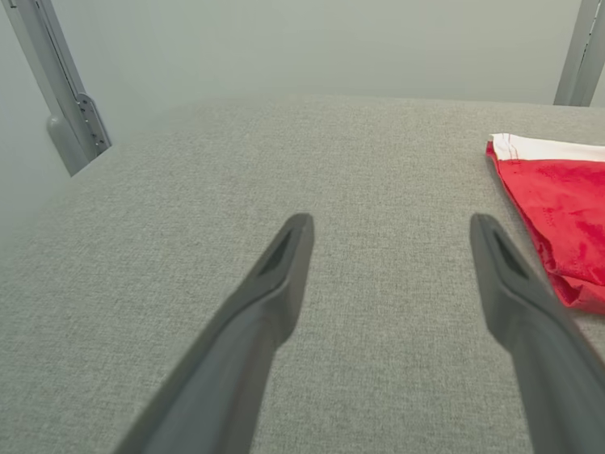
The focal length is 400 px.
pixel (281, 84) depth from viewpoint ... 79.7 cm
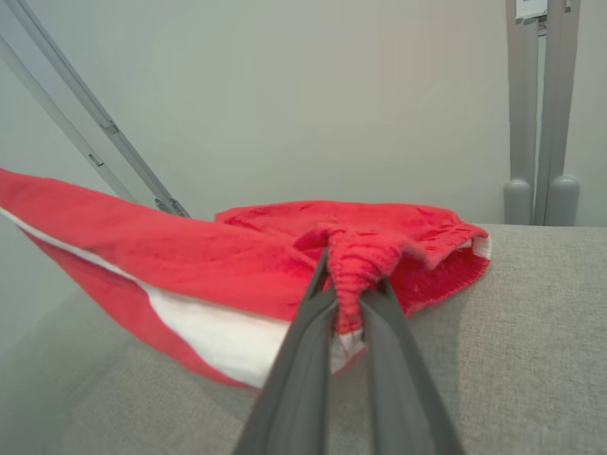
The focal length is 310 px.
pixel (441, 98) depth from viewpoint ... 45.2 cm
